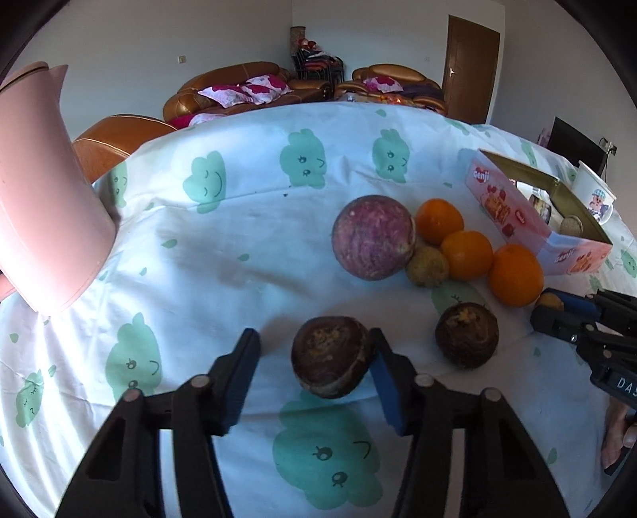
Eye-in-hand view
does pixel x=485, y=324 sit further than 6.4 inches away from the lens no
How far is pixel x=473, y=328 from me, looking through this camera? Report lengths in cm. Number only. 10.2
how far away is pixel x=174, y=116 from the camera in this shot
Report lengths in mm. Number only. 1690
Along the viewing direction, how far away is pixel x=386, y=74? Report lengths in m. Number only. 2.616
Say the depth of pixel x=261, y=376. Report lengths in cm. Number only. 11.1
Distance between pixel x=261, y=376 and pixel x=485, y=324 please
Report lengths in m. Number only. 0.120
